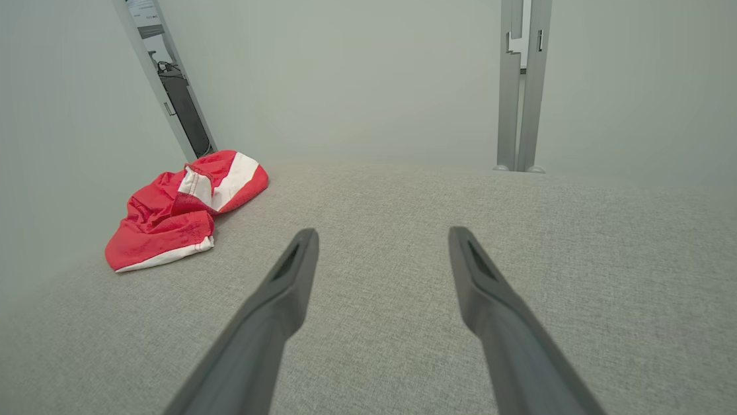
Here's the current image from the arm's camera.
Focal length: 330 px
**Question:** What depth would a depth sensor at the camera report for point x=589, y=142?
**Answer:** 620 mm.

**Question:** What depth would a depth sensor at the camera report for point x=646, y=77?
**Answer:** 527 mm.

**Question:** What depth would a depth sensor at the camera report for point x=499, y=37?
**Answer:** 605 mm.

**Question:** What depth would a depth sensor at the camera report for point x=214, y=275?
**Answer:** 329 mm.

